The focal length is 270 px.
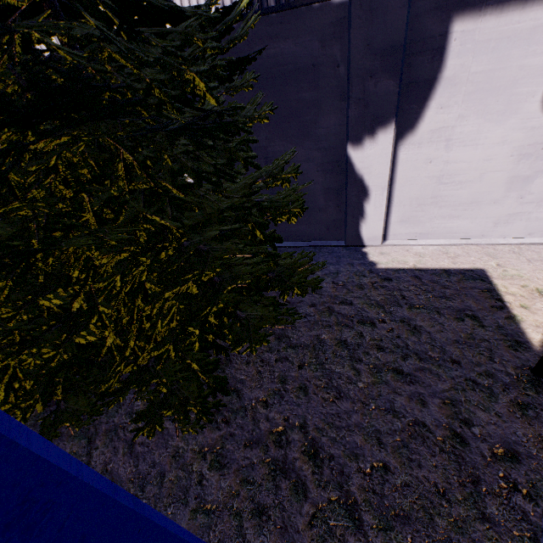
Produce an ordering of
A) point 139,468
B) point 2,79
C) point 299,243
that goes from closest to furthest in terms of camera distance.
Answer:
1. point 2,79
2. point 139,468
3. point 299,243

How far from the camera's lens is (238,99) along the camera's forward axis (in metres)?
6.04

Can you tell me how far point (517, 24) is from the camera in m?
4.50

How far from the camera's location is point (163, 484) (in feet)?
12.2

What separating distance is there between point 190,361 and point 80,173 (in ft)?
9.44

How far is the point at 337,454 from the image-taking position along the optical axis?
3.69 m

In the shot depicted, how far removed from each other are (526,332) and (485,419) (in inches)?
78.8

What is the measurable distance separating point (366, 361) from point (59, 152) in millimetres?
4987

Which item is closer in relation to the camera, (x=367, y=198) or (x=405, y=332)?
(x=405, y=332)

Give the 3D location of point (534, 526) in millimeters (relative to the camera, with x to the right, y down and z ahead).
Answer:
(2813, 2731, 2908)

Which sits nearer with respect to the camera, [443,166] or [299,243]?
[443,166]

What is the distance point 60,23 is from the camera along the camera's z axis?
257 centimetres

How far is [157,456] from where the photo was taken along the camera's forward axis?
4.00m

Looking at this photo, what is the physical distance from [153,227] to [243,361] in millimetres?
3048

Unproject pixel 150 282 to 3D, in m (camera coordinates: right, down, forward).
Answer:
(-1.77, 0.15, 3.96)

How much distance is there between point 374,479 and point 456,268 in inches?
192

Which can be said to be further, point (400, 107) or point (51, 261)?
point (400, 107)

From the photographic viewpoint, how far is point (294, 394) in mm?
4445

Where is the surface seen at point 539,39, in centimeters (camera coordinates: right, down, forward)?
(449, -390, 456)

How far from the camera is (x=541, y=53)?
4.66m

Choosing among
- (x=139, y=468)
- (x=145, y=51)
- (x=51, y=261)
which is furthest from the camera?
(x=139, y=468)

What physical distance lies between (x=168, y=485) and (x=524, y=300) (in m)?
6.89

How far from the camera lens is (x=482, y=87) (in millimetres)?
5082
